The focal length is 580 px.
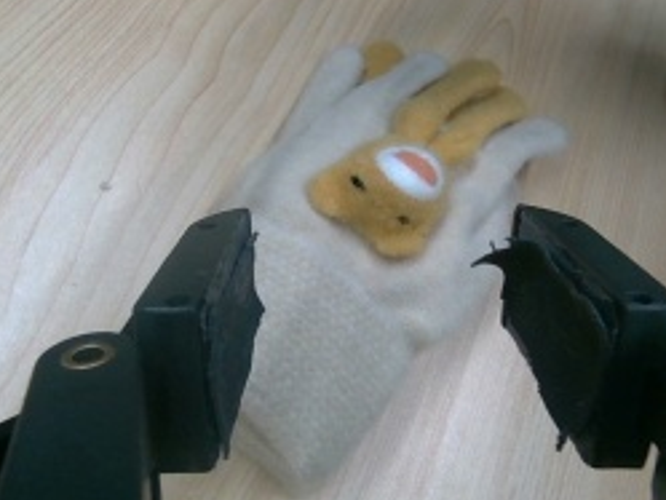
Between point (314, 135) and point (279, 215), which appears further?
point (314, 135)

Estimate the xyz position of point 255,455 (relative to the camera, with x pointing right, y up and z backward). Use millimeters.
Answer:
(-24, -63, -176)

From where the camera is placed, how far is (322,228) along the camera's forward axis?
18.3 cm

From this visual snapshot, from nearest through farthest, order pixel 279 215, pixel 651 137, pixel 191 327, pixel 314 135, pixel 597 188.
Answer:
1. pixel 191 327
2. pixel 279 215
3. pixel 314 135
4. pixel 597 188
5. pixel 651 137

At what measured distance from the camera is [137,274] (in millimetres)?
206

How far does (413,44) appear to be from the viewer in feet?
0.967

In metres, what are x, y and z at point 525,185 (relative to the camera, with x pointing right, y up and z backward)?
(0.089, 0.029, -0.267)

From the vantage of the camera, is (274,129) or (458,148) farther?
(274,129)

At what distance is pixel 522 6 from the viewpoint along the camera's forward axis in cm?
33.0

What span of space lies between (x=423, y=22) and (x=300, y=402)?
0.724ft

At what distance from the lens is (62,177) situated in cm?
21.7

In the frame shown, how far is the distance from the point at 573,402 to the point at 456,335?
14.0 centimetres

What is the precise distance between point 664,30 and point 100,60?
1.055 ft

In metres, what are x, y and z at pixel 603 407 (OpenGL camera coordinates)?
(0.037, -0.021, -0.077)

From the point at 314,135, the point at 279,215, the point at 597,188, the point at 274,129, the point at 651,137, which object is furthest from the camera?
the point at 651,137

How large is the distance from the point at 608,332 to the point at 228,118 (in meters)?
0.200

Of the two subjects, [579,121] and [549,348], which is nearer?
[549,348]

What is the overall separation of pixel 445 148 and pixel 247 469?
13.1 cm

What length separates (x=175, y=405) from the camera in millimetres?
78

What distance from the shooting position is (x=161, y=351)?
0.077 meters

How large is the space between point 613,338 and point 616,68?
29.9 centimetres

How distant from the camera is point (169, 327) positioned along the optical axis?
76mm

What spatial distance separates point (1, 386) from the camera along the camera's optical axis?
178 mm
